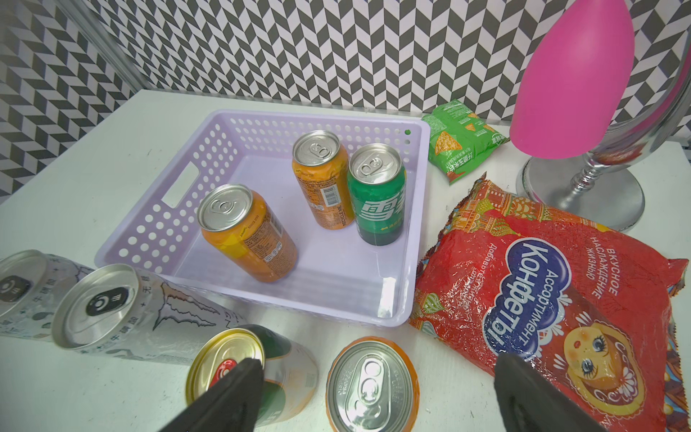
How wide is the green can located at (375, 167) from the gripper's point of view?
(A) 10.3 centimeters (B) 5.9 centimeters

(B)

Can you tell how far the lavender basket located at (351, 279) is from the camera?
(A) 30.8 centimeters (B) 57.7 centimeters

(A)

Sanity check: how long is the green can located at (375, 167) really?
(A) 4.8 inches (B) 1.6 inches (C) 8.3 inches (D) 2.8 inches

(A)

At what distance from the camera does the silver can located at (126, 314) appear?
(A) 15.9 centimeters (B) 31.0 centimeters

(A)

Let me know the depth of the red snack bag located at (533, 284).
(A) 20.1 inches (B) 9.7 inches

(B)

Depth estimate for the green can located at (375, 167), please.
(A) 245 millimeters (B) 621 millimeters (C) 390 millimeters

(A)

